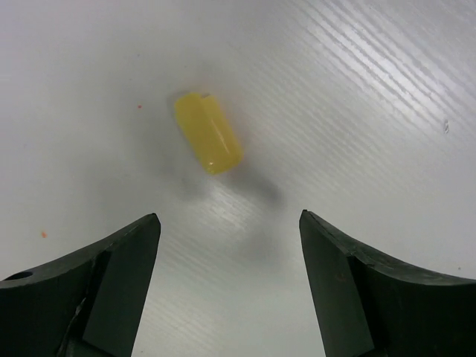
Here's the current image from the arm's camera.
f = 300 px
Operator: how far do the fingers have to go forward to get to the yellow marker
Give it in centimeters. Tell me briefly.
Robot: Estimated 4.2 centimetres.
Operator: Is the yellow marker right of the gripper or left of it? Tell me briefly.
Robot: Left!
